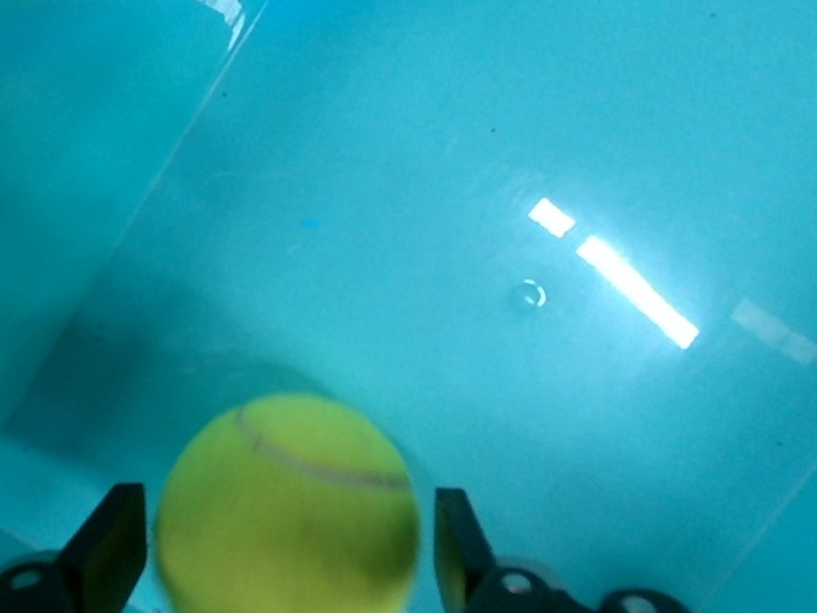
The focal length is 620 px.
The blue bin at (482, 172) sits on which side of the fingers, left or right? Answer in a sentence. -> With respect to the fingers, the blue bin at (482, 172) is located on the right.
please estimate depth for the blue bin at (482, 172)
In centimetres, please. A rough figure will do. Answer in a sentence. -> The range from the camera to the blue bin at (482, 172) is 18 cm.
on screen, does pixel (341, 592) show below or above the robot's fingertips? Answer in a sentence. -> In the image, pixel (341, 592) is below the robot's fingertips.
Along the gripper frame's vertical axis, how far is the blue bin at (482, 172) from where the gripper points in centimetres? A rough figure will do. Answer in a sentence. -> In the eye-in-hand camera, the up/down gap between the gripper's aim and the blue bin at (482, 172) is 9 cm up.
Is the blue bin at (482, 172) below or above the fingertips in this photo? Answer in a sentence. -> The blue bin at (482, 172) appears above the fingertips in the photo.
